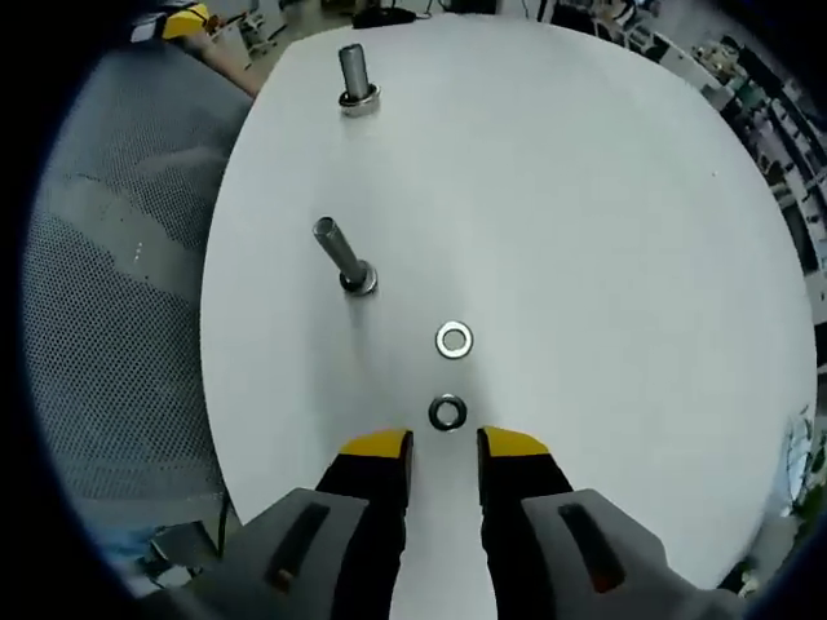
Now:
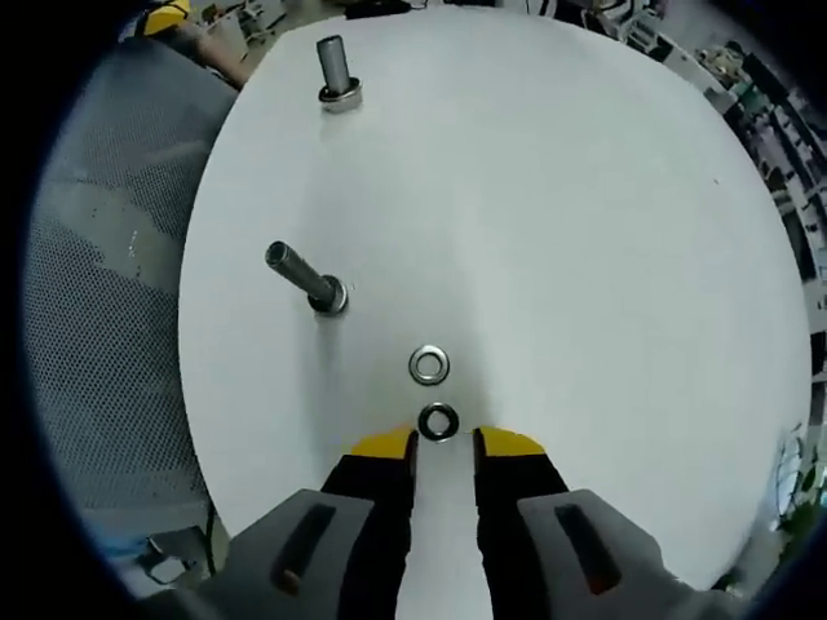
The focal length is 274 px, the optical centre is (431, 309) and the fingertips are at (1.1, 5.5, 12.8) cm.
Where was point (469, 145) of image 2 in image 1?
[479, 146]
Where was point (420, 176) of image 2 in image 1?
[437, 173]
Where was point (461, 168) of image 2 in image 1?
[474, 167]
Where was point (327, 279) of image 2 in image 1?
[359, 262]
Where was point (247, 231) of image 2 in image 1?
[271, 226]
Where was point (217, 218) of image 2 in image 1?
[241, 214]
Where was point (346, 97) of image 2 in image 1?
[365, 102]
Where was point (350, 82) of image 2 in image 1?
[369, 88]
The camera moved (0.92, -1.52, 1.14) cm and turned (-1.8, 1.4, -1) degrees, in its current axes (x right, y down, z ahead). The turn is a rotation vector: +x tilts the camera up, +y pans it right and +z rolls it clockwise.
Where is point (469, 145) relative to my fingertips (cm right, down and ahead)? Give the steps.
Match in image 1: (479, 146)
Lens distortion: too large to triangulate
Depth ≈ 16.5 cm
Right of the camera ≈ 2.7 cm
Down from the camera ≈ -11.5 cm
Offset = (right, down, depth) − fingertips = (2.7, -11.5, 16.5) − (1.1, 5.5, 12.8) = (1.6, -17.0, 3.7) cm
Between the fingers? no
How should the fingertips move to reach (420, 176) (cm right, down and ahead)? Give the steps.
Match in image 1: (437, 173)
Lens distortion: too large to triangulate
Depth ≈ 15.7 cm
Right of the camera ≈ -0.7 cm
Down from the camera ≈ -8.4 cm
Offset = (right, down, depth) − fingertips = (-0.7, -8.4, 15.7) − (1.1, 5.5, 12.8) = (-1.8, -13.9, 2.9) cm
Between the fingers? no
